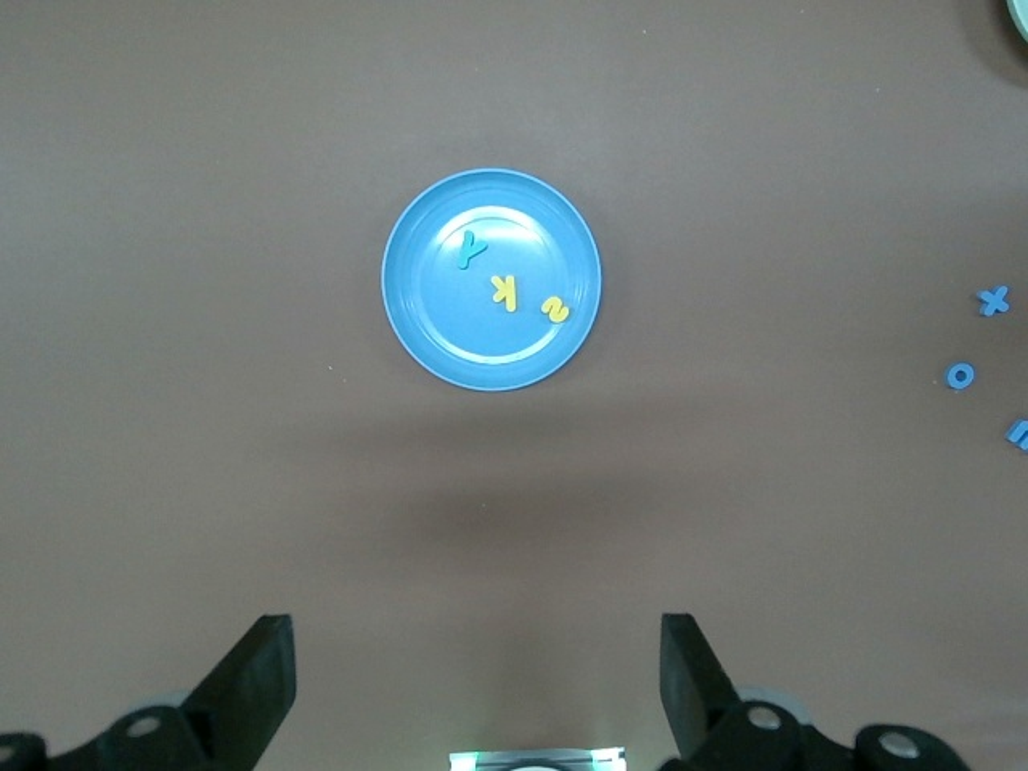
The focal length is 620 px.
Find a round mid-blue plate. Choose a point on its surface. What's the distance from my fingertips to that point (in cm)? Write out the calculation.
Where the fingertips would meet: pixel (479, 627), depth: about 16.4 cm
Round mid-blue plate: pixel (490, 265), depth: about 57.3 cm
Forward = object depth - fingertip depth = 57.3 - 16.4 = 40.9 cm
Right of the fingertips: about -1.6 cm
Down from the fingertips: about -17.9 cm
Total distance = sqrt(forward^2 + right^2 + down^2) = sqrt(40.9^2 + (-1.6)^2 + (-17.9)^2) = 44.7 cm
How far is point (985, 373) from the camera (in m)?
0.60
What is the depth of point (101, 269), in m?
0.58
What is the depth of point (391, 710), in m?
0.67
